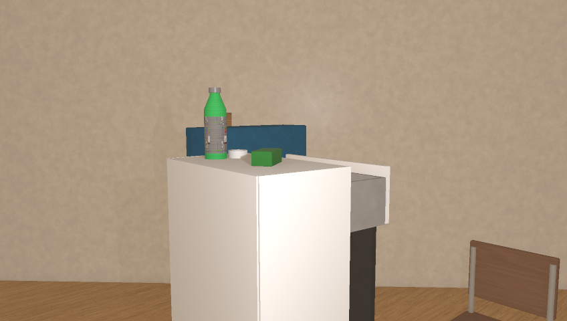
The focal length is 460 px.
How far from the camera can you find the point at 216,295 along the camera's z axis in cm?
99.6

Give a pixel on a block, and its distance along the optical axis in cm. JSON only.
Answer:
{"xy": [266, 157], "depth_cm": 98.4}

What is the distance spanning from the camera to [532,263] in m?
2.197

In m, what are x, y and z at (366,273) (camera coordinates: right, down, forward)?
(0.518, 0.701, 2.834)

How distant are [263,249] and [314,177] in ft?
0.583

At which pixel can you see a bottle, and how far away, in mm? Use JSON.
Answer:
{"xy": [215, 126], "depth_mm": 1120}

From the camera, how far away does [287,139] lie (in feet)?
8.769

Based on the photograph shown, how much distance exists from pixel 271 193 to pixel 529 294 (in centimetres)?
192.0

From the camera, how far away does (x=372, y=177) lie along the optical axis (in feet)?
3.606

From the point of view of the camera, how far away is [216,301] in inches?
39.19

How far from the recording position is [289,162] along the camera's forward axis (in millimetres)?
1054

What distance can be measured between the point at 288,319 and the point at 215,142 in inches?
17.97

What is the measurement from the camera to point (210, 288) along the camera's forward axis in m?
1.014

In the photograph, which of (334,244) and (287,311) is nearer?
(287,311)

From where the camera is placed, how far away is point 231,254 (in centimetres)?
93.2

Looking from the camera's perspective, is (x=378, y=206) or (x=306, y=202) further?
(x=378, y=206)

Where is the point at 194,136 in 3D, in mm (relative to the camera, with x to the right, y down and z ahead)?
(-468, -128, 2388)

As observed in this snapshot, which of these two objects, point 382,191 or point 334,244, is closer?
point 334,244

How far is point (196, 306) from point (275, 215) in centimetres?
37.7
